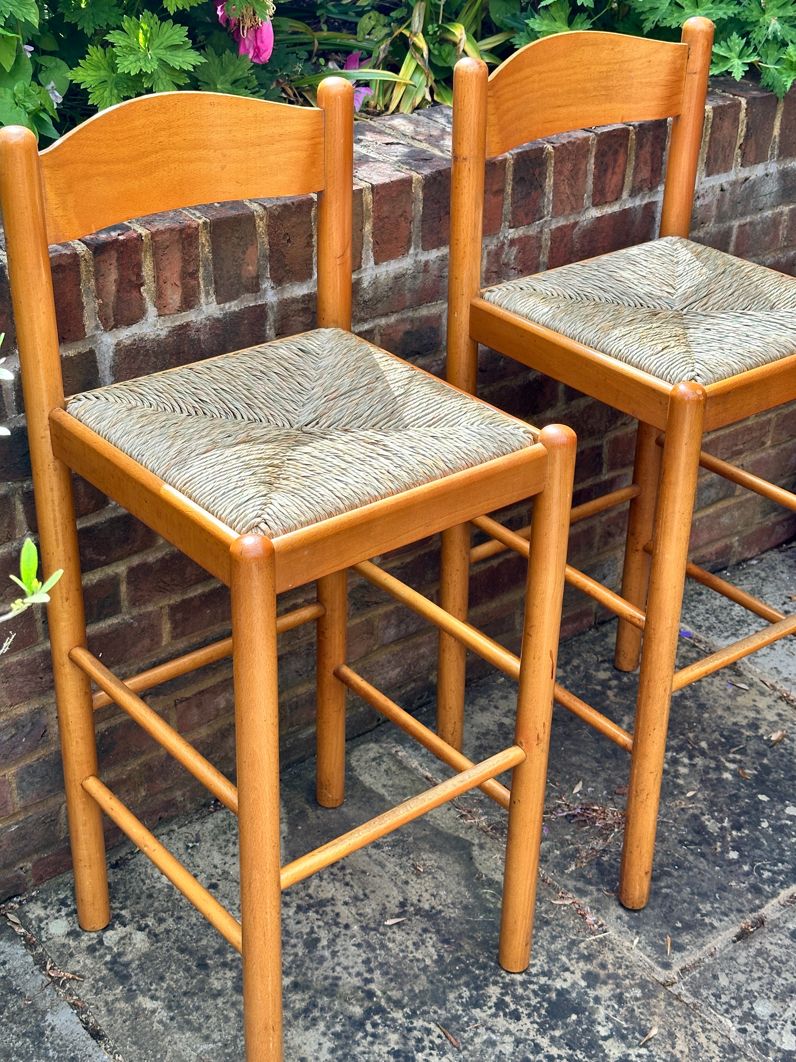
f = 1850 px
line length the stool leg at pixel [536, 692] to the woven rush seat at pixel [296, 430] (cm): 42
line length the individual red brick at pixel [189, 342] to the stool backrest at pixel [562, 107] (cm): 56
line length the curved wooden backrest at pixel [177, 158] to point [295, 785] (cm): 97
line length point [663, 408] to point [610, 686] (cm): 80
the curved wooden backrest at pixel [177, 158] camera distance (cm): 206
